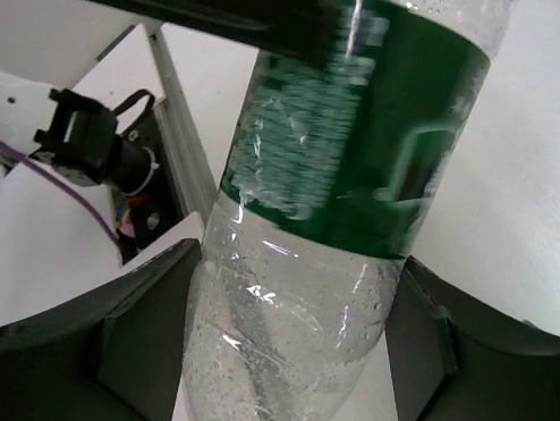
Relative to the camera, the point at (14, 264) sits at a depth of 72.0 centimetres.
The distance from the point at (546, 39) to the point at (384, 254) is 35.0 centimetres.
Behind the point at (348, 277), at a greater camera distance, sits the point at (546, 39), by 24.4 centimetres.
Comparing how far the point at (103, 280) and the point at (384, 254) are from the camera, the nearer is the point at (384, 254).
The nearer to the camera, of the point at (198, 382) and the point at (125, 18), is the point at (198, 382).
